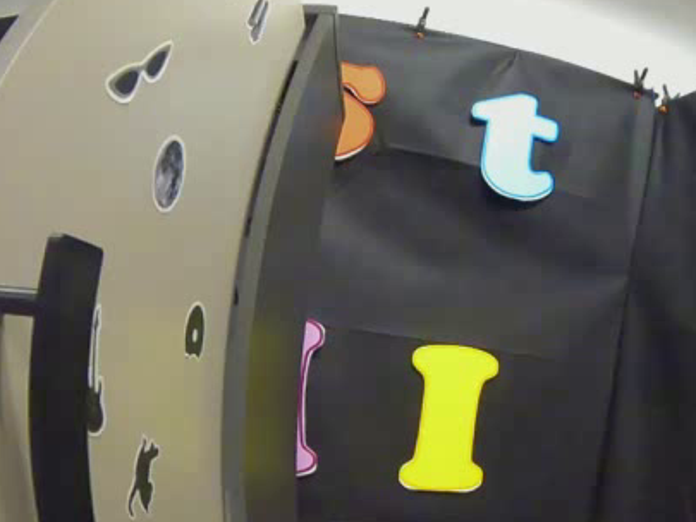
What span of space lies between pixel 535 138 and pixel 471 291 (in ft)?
1.183

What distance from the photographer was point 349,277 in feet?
3.010

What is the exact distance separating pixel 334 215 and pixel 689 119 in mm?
710

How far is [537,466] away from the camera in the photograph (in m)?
0.870

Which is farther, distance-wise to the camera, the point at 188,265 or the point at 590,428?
the point at 590,428

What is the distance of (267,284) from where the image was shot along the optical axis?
1.515 ft

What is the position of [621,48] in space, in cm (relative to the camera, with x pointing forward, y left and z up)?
(110.7, -57.8, 60.1)

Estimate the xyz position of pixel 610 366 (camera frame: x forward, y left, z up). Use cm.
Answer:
(89.8, -47.4, -21.4)

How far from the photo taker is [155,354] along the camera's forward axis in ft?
0.926

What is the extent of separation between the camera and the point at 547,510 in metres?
0.854

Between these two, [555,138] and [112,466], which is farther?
[555,138]

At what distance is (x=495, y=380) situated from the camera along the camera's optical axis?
89.6 cm

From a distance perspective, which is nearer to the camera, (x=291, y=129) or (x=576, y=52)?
(x=291, y=129)

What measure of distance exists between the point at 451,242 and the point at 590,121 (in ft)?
1.369

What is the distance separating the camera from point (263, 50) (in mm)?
392

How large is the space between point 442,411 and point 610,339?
348 mm

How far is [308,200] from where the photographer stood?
0.619 metres

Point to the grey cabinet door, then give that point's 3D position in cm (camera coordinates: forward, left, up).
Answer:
[131,299], at (25.4, 10.6, -1.6)
